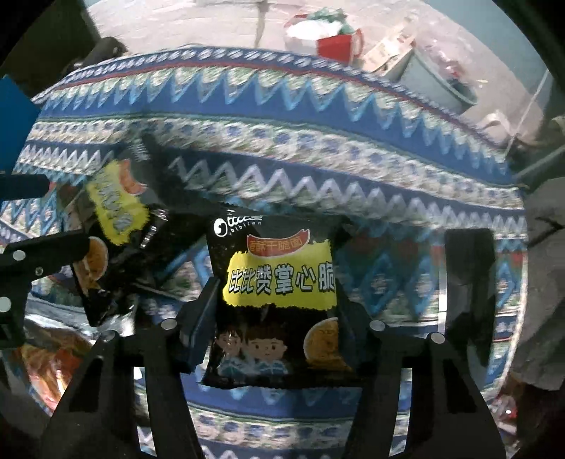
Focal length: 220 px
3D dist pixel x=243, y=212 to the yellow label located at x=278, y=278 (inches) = 1.6
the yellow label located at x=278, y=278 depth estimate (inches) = 3.5
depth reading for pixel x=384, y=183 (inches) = 5.6
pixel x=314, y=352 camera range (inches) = 3.0
